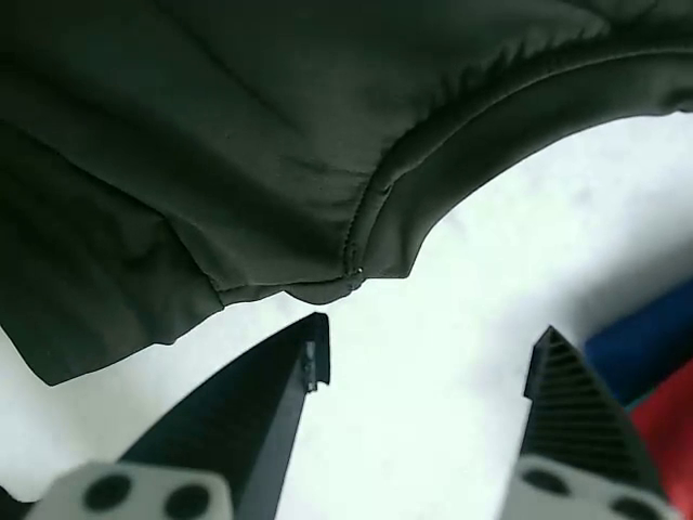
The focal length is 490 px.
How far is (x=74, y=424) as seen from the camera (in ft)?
0.698

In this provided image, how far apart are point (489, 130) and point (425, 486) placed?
16.0cm

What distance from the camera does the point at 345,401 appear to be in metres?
0.204

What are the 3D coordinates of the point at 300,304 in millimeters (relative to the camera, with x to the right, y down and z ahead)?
(-22, 17, 184)

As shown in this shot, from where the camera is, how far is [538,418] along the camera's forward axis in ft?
0.301

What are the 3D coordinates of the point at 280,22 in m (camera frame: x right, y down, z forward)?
(-0.022, -0.070, 0.144)

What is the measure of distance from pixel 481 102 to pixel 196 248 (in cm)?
10.9

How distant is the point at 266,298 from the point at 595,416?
0.122 meters

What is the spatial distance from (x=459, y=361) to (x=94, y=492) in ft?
0.477

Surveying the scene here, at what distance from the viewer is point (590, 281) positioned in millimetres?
176

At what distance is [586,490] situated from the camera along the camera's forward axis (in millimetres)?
73

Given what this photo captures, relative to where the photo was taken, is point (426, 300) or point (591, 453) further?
point (426, 300)

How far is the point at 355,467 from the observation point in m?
0.220

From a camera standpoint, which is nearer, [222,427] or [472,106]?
[222,427]

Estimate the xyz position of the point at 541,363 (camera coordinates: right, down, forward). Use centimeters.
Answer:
(4.1, 2.3, 11.0)

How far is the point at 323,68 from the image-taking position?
5.84 inches

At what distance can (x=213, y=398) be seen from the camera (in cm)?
9.8

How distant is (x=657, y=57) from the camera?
143mm

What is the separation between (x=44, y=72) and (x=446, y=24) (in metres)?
0.126

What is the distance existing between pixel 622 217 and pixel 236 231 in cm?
13.1

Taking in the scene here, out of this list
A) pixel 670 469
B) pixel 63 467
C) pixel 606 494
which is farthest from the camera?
pixel 63 467

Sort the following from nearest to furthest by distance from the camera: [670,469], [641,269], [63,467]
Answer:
1. [670,469]
2. [641,269]
3. [63,467]
